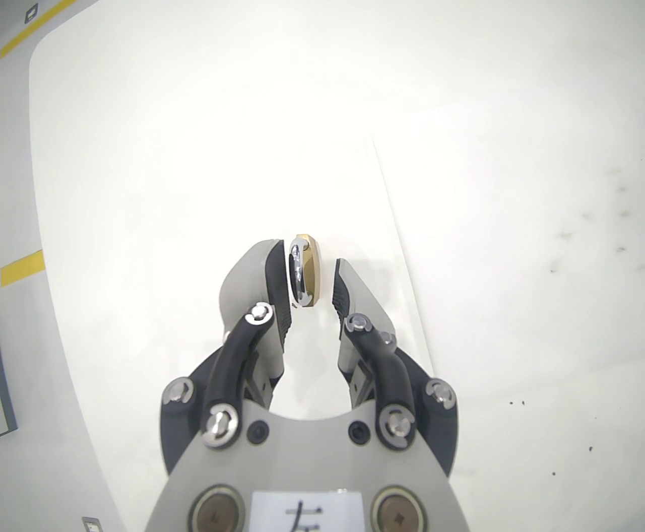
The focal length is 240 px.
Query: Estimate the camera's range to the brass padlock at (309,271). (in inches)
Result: about 5.7 inches
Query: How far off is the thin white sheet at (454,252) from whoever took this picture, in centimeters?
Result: about 16.4 centimeters
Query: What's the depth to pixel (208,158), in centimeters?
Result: about 18.8 centimeters
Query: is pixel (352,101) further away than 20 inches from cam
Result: no
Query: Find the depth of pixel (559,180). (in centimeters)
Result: about 15.2 centimeters
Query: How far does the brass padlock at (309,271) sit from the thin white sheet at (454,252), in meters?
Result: about 0.102 meters
